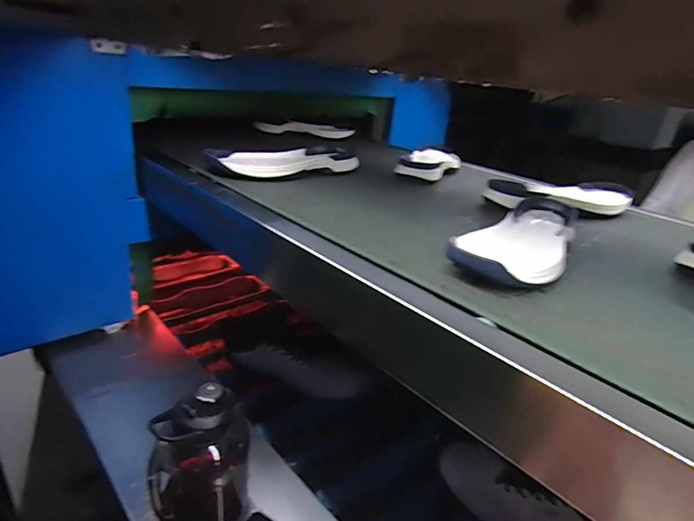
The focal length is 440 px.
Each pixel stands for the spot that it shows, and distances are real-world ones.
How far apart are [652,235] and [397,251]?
509mm

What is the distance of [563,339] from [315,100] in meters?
1.13

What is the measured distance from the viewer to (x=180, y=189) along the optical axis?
101.1 cm

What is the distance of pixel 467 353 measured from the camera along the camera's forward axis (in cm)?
81.8

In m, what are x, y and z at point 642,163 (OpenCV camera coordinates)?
(1.305, -0.427, 1.925)

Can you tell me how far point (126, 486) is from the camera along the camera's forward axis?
0.68 meters

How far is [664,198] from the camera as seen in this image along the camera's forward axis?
131.6 centimetres

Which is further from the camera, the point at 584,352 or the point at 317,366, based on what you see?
the point at 317,366

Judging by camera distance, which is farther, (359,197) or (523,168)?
(523,168)

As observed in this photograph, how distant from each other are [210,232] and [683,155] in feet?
4.67

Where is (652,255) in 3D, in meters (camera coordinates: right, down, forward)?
(0.478, -0.008, 0.684)

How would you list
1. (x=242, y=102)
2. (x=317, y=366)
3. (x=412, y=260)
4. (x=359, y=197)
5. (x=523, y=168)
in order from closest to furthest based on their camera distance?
(x=412, y=260) → (x=359, y=197) → (x=317, y=366) → (x=242, y=102) → (x=523, y=168)

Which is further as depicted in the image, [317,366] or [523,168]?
[523,168]

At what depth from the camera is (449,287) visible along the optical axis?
20.35 inches

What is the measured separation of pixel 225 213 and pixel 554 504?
1013 millimetres

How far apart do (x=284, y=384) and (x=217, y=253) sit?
2.514 feet

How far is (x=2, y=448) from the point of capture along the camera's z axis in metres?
1.02

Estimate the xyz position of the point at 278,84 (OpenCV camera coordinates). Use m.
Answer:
(-0.177, -0.453, 1.126)

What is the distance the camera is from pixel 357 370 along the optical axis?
3.134ft

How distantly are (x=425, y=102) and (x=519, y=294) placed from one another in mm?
1149

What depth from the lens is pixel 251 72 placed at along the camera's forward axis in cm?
102.2

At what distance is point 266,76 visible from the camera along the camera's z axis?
3.484 feet

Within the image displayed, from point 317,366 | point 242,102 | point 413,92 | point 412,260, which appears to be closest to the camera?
point 412,260
